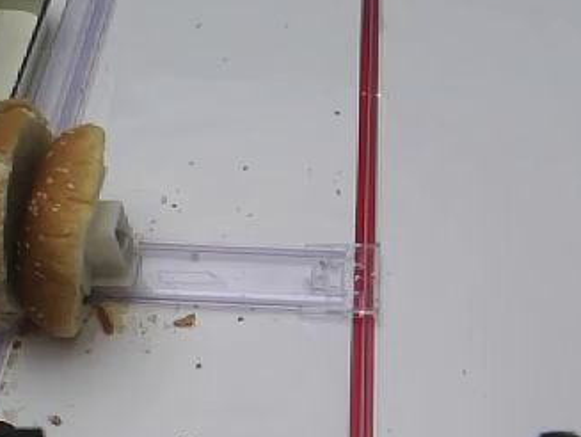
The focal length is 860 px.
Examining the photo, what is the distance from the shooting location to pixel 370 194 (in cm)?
44.6

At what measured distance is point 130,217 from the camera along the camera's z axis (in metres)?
0.44

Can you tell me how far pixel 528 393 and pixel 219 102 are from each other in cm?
23.2

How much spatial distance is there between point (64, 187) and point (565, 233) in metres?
0.24

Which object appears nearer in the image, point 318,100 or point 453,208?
point 453,208

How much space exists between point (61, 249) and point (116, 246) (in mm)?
45

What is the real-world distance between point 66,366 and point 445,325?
171mm

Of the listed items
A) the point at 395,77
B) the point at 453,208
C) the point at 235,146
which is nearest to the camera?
the point at 453,208

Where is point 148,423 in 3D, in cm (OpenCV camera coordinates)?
(-6.0, 8.7, 36.5)

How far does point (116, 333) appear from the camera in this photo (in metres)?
0.39

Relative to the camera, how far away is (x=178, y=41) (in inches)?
20.57

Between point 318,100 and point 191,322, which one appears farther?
point 318,100

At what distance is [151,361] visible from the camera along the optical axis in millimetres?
385

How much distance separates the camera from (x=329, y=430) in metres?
0.36

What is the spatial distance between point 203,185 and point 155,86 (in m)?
0.08

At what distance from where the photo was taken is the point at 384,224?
433mm

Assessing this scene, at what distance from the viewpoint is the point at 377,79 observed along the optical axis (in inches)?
19.67

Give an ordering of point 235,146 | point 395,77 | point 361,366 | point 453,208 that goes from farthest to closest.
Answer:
point 395,77 → point 235,146 → point 453,208 → point 361,366

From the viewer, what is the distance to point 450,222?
43.3cm

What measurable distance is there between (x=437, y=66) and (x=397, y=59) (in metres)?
0.02

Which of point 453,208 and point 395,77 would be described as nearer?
point 453,208

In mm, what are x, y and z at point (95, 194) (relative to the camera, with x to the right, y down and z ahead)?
(-78, -10, 349)

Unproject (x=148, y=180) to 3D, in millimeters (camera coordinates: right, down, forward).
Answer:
(-74, -20, 454)
